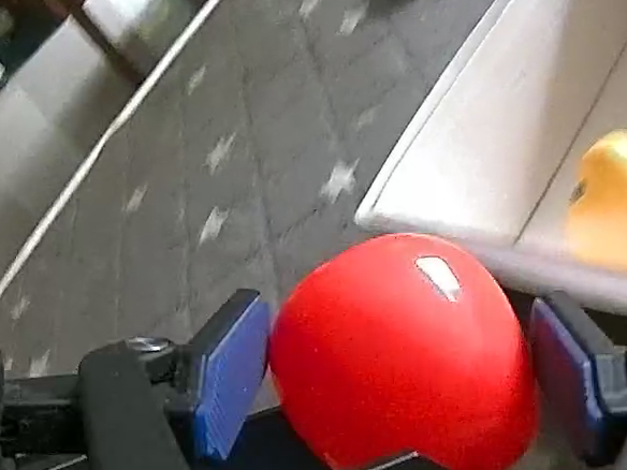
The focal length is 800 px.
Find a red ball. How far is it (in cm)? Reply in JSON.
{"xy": [396, 350], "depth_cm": 12.4}
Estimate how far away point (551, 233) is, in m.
0.29
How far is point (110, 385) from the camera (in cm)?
8.8
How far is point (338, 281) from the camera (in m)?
0.13
